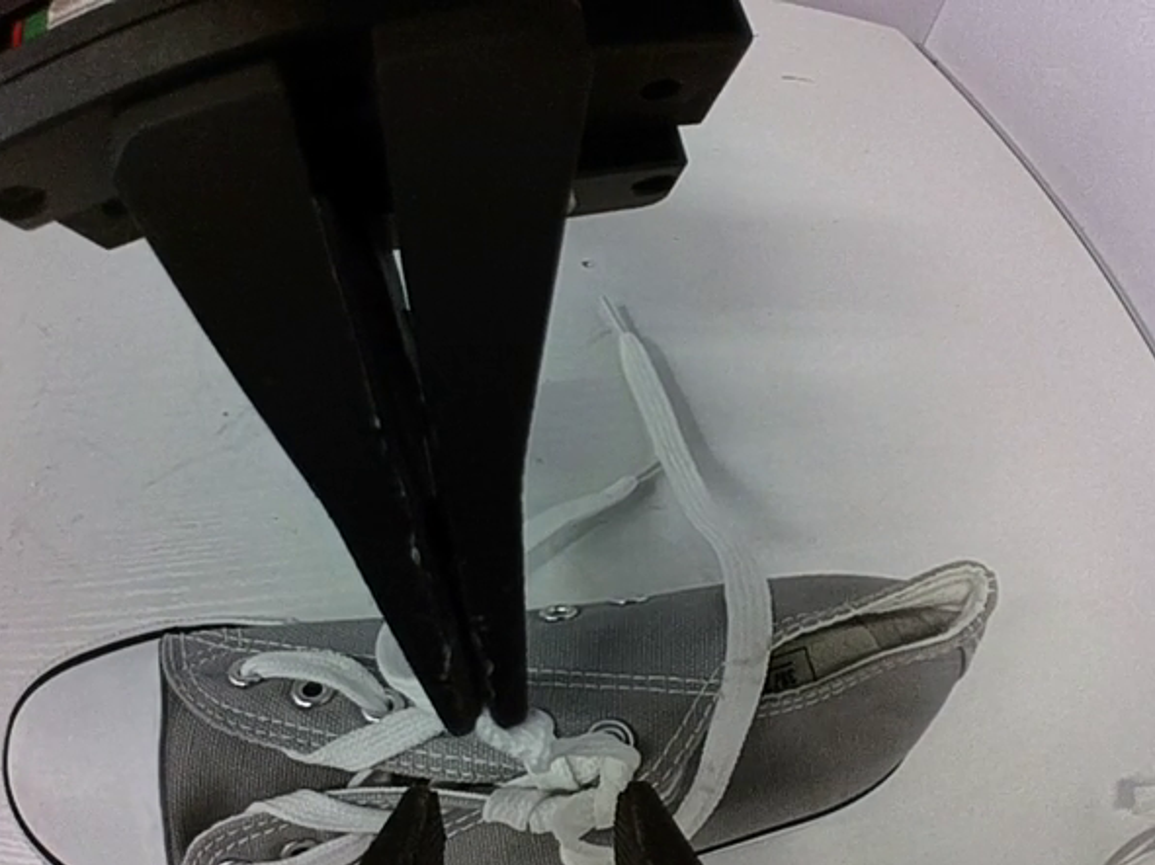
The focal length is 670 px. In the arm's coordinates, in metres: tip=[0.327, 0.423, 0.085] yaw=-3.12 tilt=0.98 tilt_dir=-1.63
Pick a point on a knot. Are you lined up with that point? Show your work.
Knot: pixel (556, 772)
Where the gripper would land if lowered vertically: (525, 809)
Offset right in the picture ≈ 0.006 m
Offset up in the picture ≈ 0.008 m
Picture right, in the arm's axes = (cos(yaw), sin(yaw)) = (cos(-3.12), sin(-3.12)) = (-1.000, -0.022)
Picture up, in the arm's axes = (-sin(yaw), cos(yaw)) = (0.022, -1.000)
Move = offset right × picture right + offset up × picture up = 0.006 × (-1.000, -0.022) + 0.008 × (0.022, -1.000) = (-0.006, -0.008) m
Target = tip + move = (0.327, 0.423) + (-0.006, -0.008) = (0.321, 0.415) m
Length of the move = √((-0.006)² + (-0.008)²) = 0.010 m
Lined up (within 0.02 m)? 0.010 < 0.02, so yes
